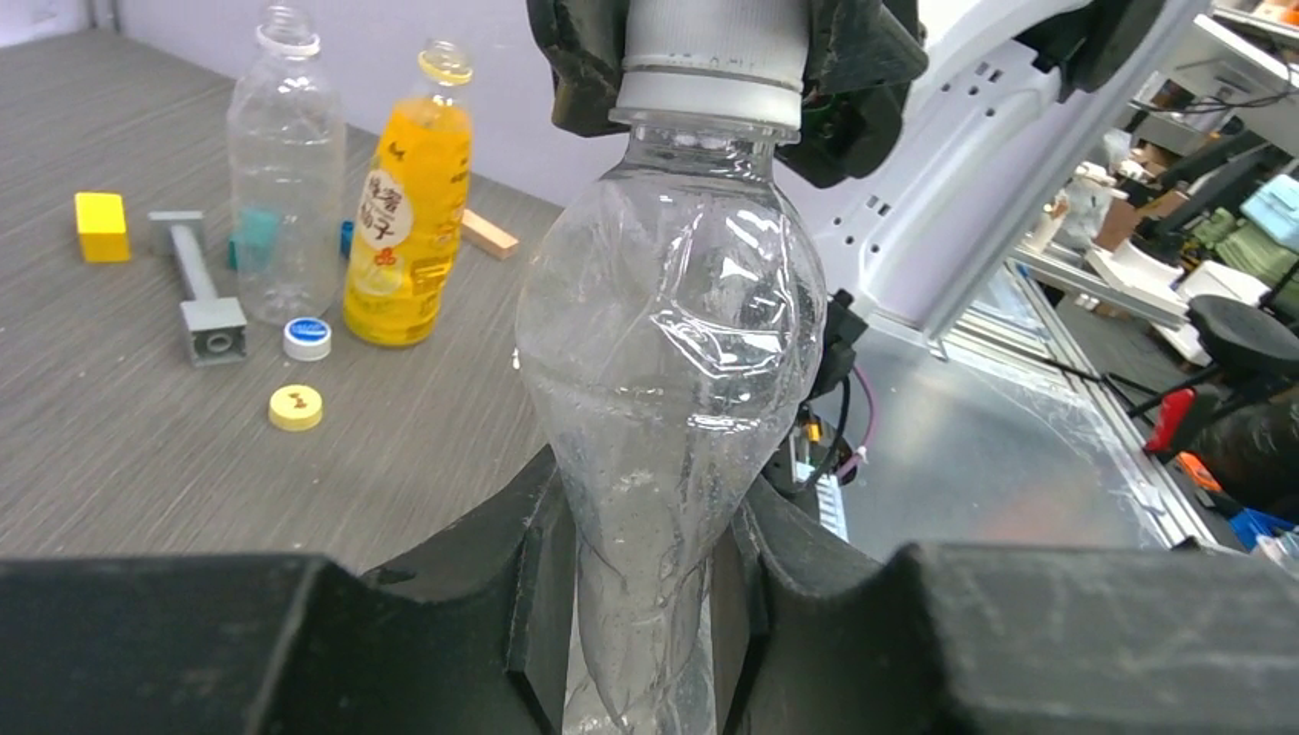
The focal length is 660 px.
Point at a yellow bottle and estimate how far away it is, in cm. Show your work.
Pixel: (417, 182)
Opposite edges: (388, 345), (439, 41)
Size in pixels = √((439 − 388)² + (345 − 41)²) = 308 px
Actual size ≈ 21.2 cm
Depth = focal length × actual size ÷ size in pixels = 660 × 21.2 ÷ 308 = 45.4 cm
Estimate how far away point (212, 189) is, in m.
0.564
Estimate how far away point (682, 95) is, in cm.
9.6
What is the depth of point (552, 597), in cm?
9.9
